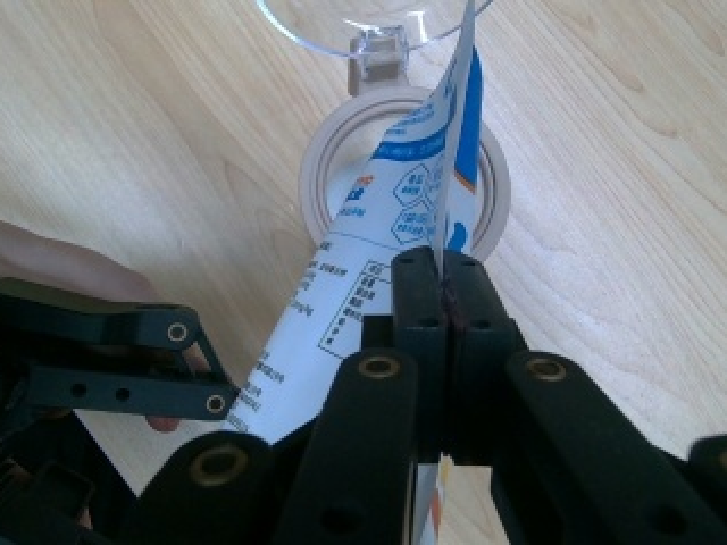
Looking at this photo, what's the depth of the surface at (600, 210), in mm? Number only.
277
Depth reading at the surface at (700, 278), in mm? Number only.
276
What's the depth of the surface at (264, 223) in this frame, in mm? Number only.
272
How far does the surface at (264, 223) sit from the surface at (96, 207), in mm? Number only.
89
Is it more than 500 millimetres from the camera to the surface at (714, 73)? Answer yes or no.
no
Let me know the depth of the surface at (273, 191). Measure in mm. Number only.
273
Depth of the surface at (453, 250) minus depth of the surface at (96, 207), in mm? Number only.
-137
